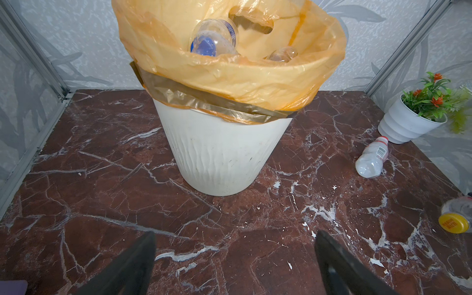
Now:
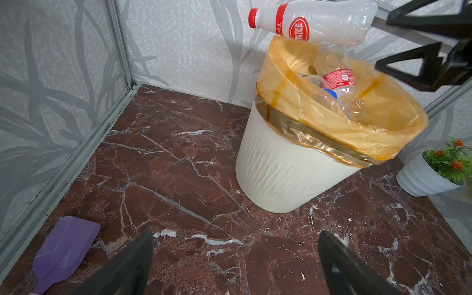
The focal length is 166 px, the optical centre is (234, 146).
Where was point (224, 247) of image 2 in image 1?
[195, 259]
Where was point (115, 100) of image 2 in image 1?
[47, 117]
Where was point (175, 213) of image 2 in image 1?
[132, 236]
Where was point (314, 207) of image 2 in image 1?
[295, 184]
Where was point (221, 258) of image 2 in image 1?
[194, 274]
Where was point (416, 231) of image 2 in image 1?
[403, 180]
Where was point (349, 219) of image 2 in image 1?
[334, 187]
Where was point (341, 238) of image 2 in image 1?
[328, 210]
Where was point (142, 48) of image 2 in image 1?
[59, 45]
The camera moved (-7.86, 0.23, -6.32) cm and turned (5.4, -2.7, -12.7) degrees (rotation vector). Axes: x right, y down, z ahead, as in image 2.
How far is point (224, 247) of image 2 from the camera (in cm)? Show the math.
Match in image 1: (195, 259)
Lens distortion: small, but non-square pixels can throw off triangulation
Estimated depth ≈ 35.0 cm
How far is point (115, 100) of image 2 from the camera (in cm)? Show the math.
Match in image 1: (47, 117)
Lens distortion: small
Corrected for the turn = (47, 117) rotated by (-5.4, 2.7, 12.7) degrees = (76, 97)
Disparity in x = 76 − 115 = -39 px
Pixels from centre = 76 − 234 = -158 px
Depth = (focal length × move right − pixels from centre × move ahead) ÷ disparity = (166 × (-7.86) − (-158) × (-6.32)) ÷ (-39) = (-1304.76 − 998.56) ÷ (-39) = -2303.32 ÷ (-39) = 59.1 cm
